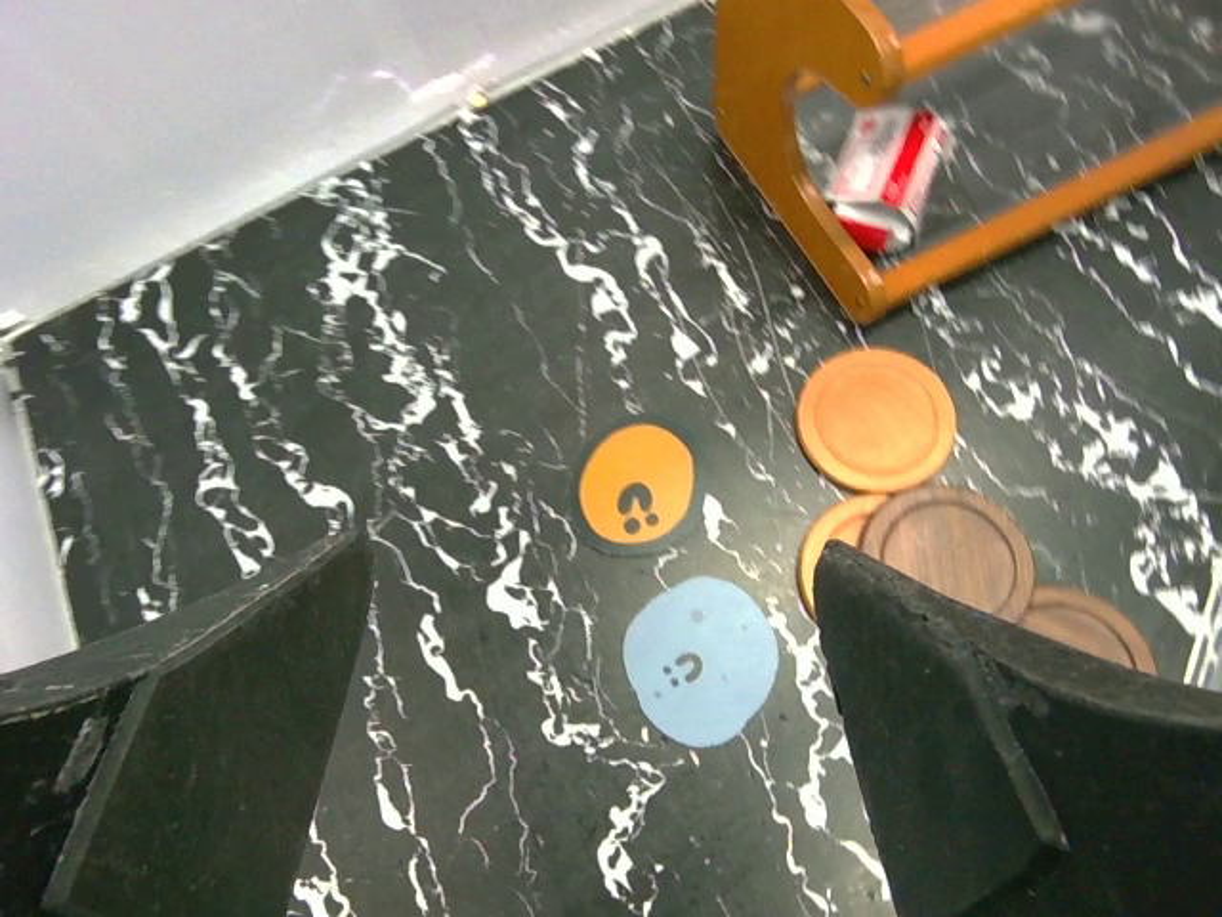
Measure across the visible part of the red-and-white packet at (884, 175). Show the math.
Physical span ≈ 5.8 cm
Opposite edges: (840, 159), (927, 192)
Span in pixels = √((927 - 840)² + (192 - 159)²) = 93 px
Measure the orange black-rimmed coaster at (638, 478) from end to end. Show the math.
Physical span ≈ 8.2 cm
Opposite edges: (636, 419), (636, 553)
Span in pixels = 553 - 419 = 134 px
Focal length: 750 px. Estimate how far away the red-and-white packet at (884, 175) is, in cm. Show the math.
Depth = focal length × physical span / span in pixels = 750 × 5.8 / 93 = 46.8 cm
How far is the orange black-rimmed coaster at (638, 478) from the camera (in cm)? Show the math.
Depth = focal length × physical span / span in pixels = 750 × 8.2 / 134 = 45.9 cm
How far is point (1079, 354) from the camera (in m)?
0.437
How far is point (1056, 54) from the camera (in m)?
0.506
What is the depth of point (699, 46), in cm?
54.9
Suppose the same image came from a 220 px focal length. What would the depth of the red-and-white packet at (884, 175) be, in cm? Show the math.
Depth = focal length × physical span / span in pixels = 220 × 5.8 / 93 = 13.7 cm
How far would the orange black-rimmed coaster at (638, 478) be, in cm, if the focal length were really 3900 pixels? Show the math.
Depth = focal length × physical span / span in pixels = 3900 × 8.2 / 134 = 238.7 cm
